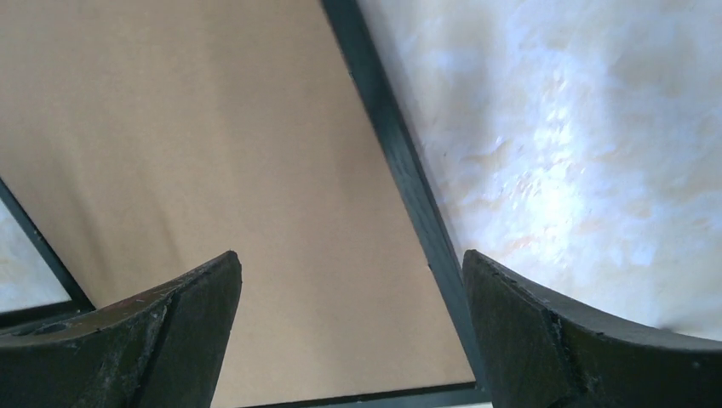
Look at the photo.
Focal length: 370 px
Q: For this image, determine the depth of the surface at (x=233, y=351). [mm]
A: 322
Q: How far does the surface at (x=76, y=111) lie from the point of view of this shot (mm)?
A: 272
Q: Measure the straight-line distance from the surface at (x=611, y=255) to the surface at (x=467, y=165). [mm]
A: 98
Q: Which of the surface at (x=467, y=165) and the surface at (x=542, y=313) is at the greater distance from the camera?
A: surface at (x=467, y=165)
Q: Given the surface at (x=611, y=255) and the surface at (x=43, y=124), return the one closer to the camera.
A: surface at (x=611, y=255)
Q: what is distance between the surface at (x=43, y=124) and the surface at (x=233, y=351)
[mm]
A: 238
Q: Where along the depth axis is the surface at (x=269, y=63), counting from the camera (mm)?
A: 221
